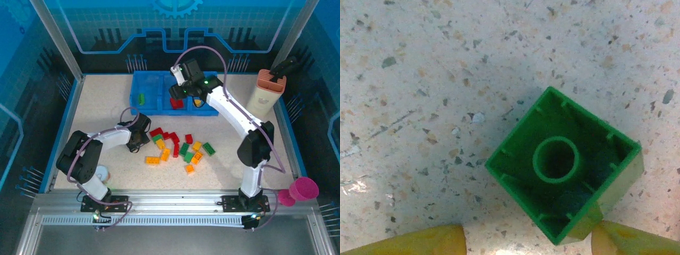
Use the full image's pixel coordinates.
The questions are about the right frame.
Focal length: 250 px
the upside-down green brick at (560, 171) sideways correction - Right 0.5 in
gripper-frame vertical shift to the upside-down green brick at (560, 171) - Up 0.9 in
